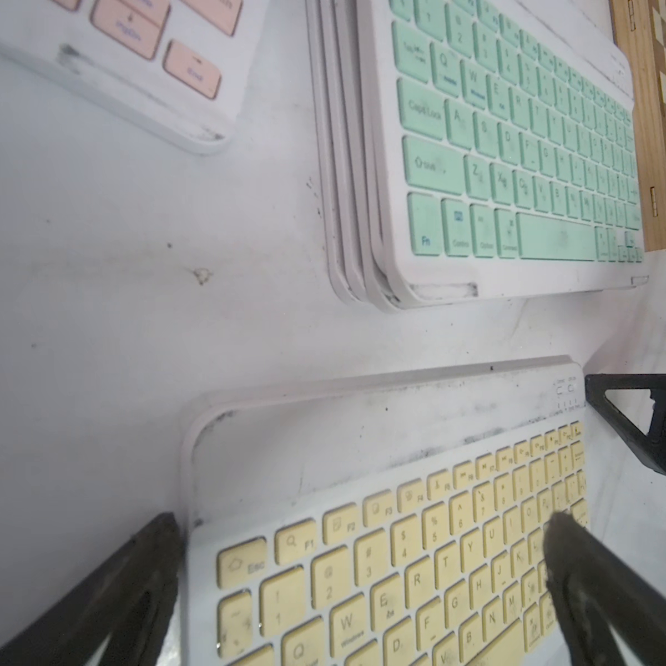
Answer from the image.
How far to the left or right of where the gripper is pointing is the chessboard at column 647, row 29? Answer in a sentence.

Laterally, the chessboard at column 647, row 29 lies away from the gripper tips by 24.9 cm to the right.

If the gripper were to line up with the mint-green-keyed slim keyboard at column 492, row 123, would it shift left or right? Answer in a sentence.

To line up with the mint-green-keyed slim keyboard at column 492, row 123, the gripper must shift right.

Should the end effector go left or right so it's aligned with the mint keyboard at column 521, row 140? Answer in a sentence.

The lateral correction needed for the mint keyboard at column 521, row 140 is to the right.

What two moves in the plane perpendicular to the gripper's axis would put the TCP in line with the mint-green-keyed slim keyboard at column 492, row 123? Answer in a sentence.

In the end effector's frame, pointing the fingers straight at the mint-green-keyed slim keyboard at column 492, row 123 calls for a shift of 5.0 cm to the right and 8.8 cm up.

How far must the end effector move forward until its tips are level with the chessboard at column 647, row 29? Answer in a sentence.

The along-axis distance from the fingertips to the chessboard at column 647, row 29 works out to 33.9 cm.

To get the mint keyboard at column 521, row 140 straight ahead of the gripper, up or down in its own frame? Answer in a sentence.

For pointing at the mint keyboard at column 521, row 140, the required vertical shift in the end effector's frame is up.

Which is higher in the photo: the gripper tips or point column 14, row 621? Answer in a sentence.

The gripper tips are higher in the photo.

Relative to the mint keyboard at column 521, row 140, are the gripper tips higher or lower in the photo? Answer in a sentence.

The gripper tips are lower in the photo.

